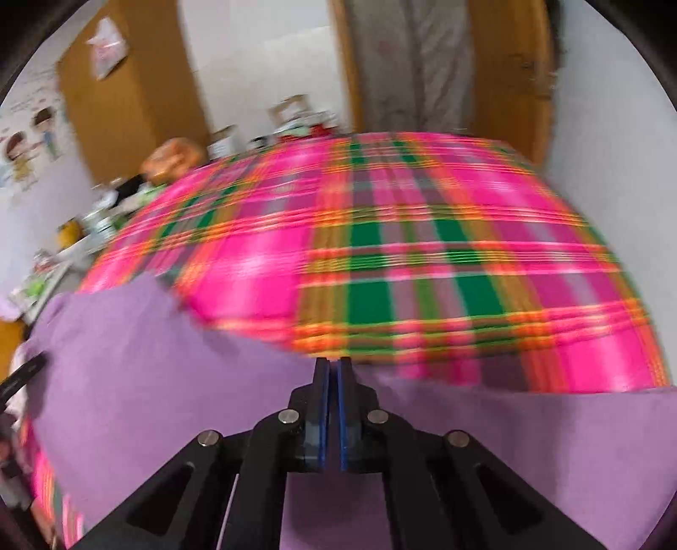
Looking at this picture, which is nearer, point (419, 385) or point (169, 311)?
point (419, 385)

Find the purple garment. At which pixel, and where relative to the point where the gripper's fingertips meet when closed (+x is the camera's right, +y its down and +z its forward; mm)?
[148, 381], offset (-129, 21, 7)

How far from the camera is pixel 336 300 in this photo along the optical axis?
172 millimetres

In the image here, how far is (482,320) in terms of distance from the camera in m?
0.142

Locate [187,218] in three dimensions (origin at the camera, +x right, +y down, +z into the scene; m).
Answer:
(-0.212, -0.111, 0.315)

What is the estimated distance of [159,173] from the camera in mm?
863

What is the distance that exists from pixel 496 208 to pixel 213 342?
280 mm

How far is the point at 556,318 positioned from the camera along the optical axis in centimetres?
12.9

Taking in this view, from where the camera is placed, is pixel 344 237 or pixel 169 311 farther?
pixel 344 237

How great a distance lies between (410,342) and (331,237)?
118mm

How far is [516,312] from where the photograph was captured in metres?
0.140

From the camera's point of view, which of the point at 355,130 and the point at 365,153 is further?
the point at 355,130

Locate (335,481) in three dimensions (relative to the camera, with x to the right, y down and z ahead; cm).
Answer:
(0.0, 8.0, 9.2)

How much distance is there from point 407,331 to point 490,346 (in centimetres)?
5.2

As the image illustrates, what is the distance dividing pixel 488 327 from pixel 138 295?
286mm

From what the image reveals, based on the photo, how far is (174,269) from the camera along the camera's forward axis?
0.236m

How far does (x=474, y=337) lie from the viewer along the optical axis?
0.136 m

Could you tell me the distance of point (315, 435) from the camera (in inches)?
2.74
